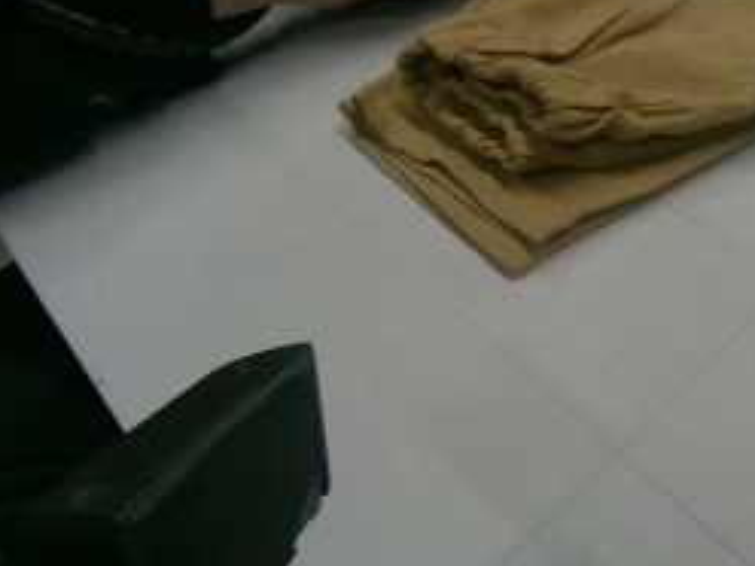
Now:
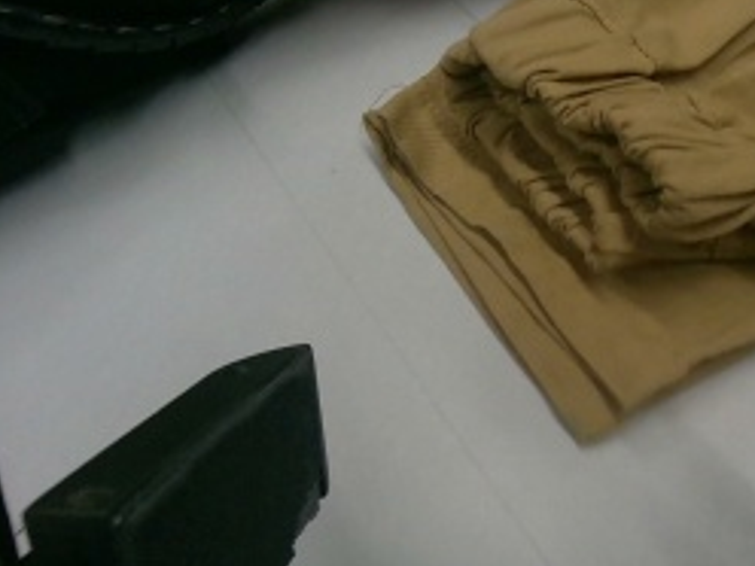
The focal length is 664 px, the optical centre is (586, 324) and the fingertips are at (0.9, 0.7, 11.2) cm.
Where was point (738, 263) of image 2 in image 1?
[602, 169]
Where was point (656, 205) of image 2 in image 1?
[544, 115]
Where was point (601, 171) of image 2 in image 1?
[509, 108]
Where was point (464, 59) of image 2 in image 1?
[414, 50]
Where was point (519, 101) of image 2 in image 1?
[451, 81]
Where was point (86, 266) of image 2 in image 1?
[122, 220]
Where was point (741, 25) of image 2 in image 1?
[593, 31]
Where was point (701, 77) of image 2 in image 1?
[570, 62]
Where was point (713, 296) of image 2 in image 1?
[588, 186]
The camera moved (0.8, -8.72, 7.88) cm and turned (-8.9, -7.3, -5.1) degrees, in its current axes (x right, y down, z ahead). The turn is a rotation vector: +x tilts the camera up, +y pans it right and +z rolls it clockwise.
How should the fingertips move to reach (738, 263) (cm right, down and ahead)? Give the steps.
In image 1: (602, 169)
Lens distortion: small
Corrected for the turn = (602, 169) rotated by (8.9, 7.3, 5.1) degrees = (710, 58)
Disparity in y = 58 - 263 = -205 px
Pixels from centre = 58 - 324 = -266 px
Depth = (focal length × move down - pixels from centre × move ahead) / disparity = (664 × (-8.72) - (-266) × 7.88) / (-205) = (-5790.08 - (-2096.08)) / (-205) = -3694 / (-205) = 18.0 cm
Right of the camera = (x - centre x) × depth / focal length = (738 - 586) × 18.0 / 664 = 4.1 cm
Down from the camera = (y - centre y) × depth / focal length = (263 - 324) × 18.0 / 664 = -1.7 cm
Offset = (right, down, depth) - fingertips = (4.1, -1.7, 18.0) - (0.9, 0.7, 11.2) = (3.2, -2.4, 6.8) cm
Between the fingers? no
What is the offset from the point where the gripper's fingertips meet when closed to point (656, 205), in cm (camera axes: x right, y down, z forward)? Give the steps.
In image 1: (544, 115)
Lens distortion: small
Corrected for the turn = (544, 115) rotated by (8.9, 7.3, 5.1) degrees = (654, -5)
Disparity in y = -5 - 205 = -210 px
Pixels from centre = -5 - 324 = -329 px
Depth = (focal length × move down - pixels from centre × move ahead) / disparity = (664 × (-8.72) - (-329) × 7.88) / (-210) = (-5790.08 - (-2592.52)) / (-210) = -3197.56 / (-210) = 15.2 cm
Right of the camera = (x - centre x) × depth / focal length = (656 - 586) × 15.2 / 664 = 1.6 cm
Down from the camera = (y - centre y) × depth / focal length = (205 - 324) × 15.2 / 664 = -2.7 cm
Offset = (right, down, depth) - fingertips = (1.6, -2.7, 15.2) - (0.9, 0.7, 11.2) = (0.7, -3.4, 4.0) cm
Between the fingers? no
